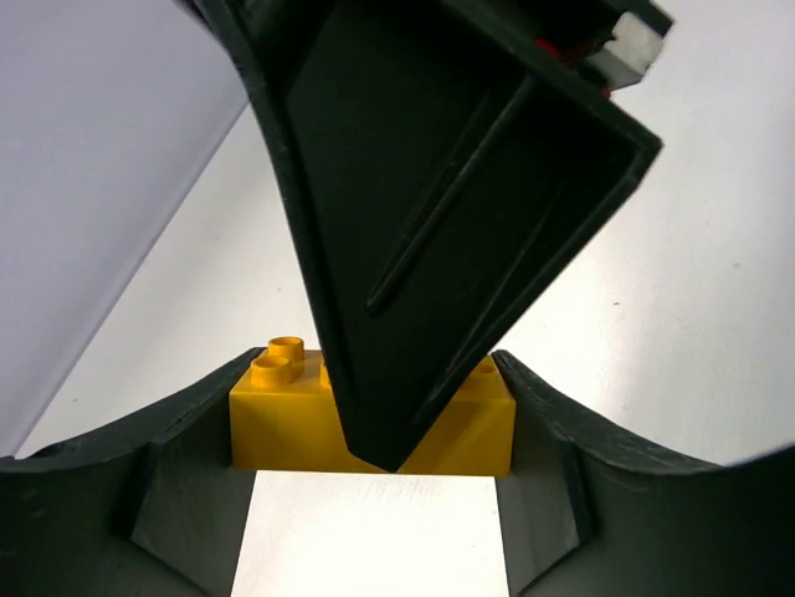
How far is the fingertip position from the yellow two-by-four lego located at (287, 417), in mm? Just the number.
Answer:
45
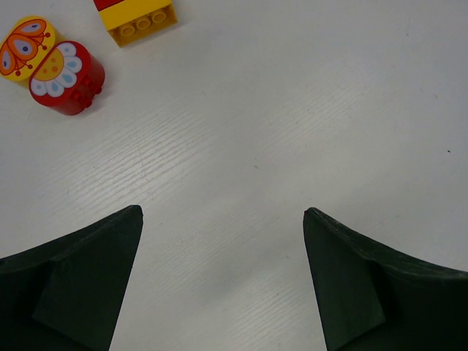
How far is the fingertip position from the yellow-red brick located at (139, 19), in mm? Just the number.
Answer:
213
